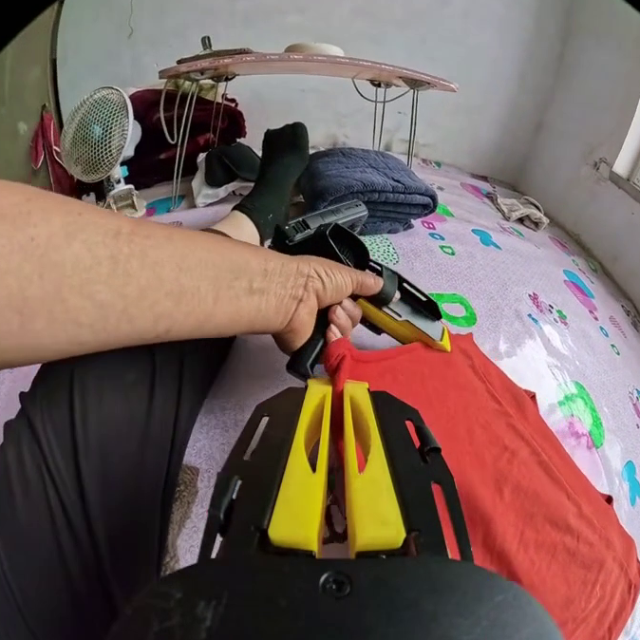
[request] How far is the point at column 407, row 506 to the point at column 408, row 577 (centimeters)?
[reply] 2 cm
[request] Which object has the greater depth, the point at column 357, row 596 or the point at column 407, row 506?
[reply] the point at column 407, row 506
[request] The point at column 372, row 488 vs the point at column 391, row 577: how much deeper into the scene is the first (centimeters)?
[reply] 3 cm
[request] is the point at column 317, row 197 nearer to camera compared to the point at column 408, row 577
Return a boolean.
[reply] false
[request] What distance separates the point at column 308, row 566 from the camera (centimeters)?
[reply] 4 cm
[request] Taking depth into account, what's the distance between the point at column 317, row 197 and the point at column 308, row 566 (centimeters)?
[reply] 56 cm
